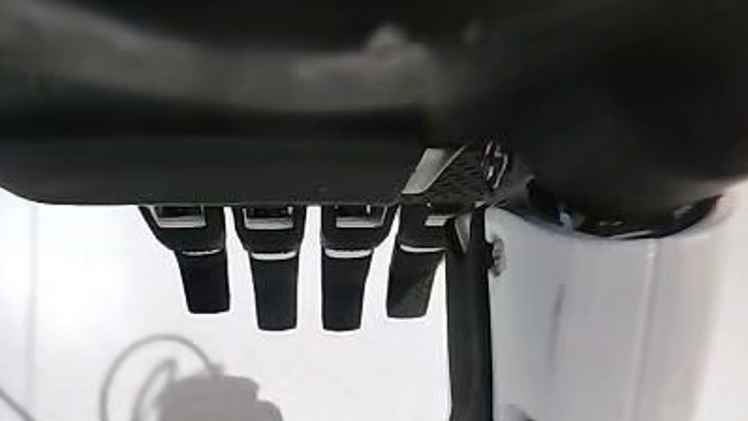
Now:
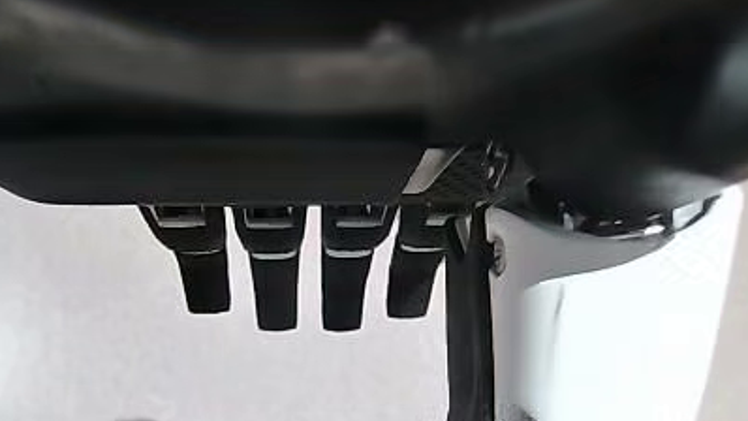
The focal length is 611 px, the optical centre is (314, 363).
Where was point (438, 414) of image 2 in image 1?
out of view
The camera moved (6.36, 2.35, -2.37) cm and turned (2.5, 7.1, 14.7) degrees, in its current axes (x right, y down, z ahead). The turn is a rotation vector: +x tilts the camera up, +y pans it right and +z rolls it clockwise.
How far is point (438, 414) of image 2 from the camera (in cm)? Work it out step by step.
In image 1: out of view, so can't triangulate
Depth by eye ≈ 61.7 cm
